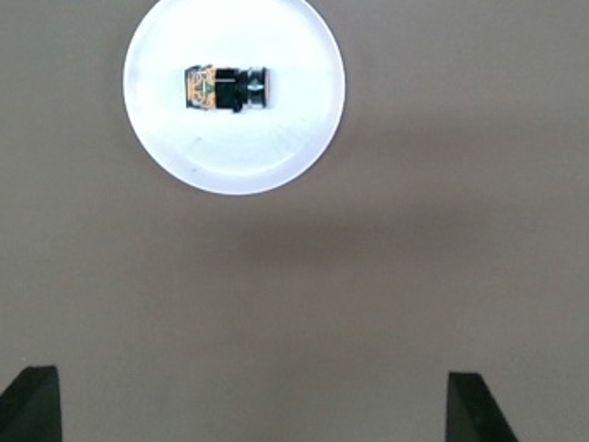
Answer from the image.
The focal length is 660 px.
(1) whats the distance gripper tips -> the pink plate seen at x=238, y=151
In mm, please. A rough figure will do. Answer in JSON.
Solution: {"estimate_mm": 424}
